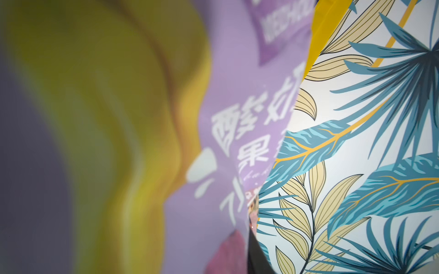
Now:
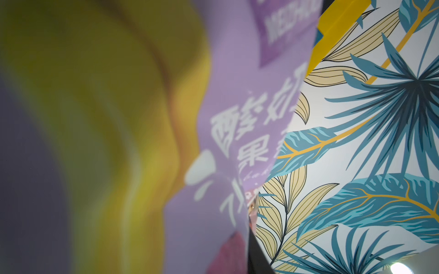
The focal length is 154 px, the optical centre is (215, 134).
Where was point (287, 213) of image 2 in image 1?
[312, 211]
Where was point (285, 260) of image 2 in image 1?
[320, 259]
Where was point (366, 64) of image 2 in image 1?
[368, 48]
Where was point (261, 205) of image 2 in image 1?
[284, 207]
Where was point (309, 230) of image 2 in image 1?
[340, 226]
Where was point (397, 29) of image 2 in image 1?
[395, 4]
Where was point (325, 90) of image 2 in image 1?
[328, 83]
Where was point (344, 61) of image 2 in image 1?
[344, 50]
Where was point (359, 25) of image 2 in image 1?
[352, 11]
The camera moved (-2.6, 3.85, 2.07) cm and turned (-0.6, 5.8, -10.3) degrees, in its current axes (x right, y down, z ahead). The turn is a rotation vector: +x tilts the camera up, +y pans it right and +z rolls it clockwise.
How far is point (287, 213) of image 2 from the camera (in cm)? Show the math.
Same point in image 1: (312, 211)
Lens distortion: small, but non-square pixels can throw off triangulation
Depth ~ 60.9 cm
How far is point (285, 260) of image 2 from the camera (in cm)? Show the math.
Same point in image 1: (320, 259)
Lens distortion: small, but non-square pixels can throw off triangulation
Depth ~ 65.5 cm
